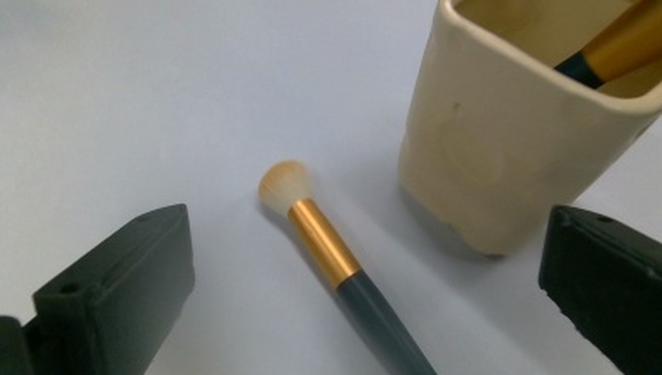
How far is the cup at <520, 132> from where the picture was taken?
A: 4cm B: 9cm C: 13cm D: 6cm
C
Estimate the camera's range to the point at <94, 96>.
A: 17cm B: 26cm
B
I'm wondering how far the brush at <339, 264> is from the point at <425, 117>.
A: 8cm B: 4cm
A
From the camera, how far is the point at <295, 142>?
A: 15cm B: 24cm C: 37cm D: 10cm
B
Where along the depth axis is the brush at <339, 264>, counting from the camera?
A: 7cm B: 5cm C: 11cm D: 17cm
D
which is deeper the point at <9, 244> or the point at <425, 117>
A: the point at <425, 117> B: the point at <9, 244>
B
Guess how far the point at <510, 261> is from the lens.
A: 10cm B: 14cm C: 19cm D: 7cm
C
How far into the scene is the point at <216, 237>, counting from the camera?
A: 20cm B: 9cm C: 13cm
A
